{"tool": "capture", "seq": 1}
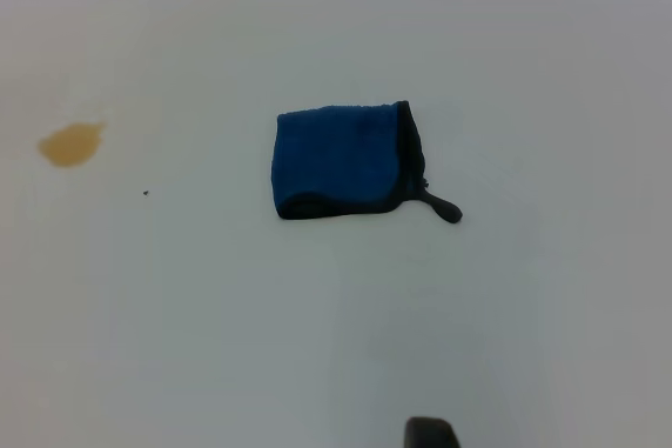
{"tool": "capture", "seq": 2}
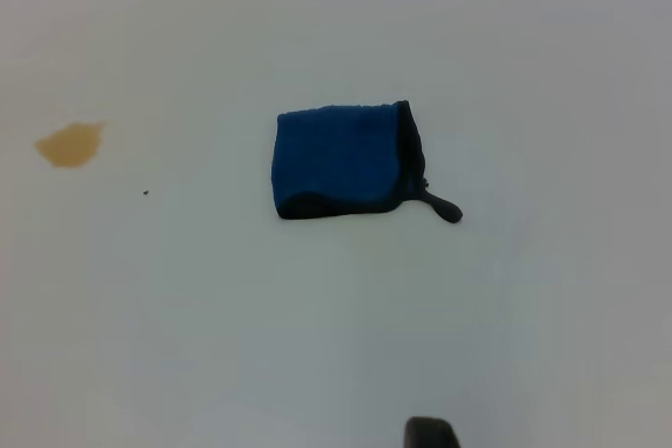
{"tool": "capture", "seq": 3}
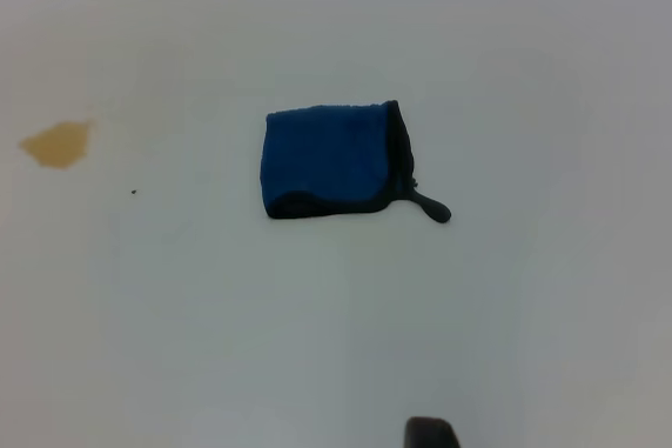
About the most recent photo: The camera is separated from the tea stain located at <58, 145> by 629 millimetres.
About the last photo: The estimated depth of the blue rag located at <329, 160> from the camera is 592 millimetres.
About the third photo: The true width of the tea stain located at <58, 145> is 51 millimetres.
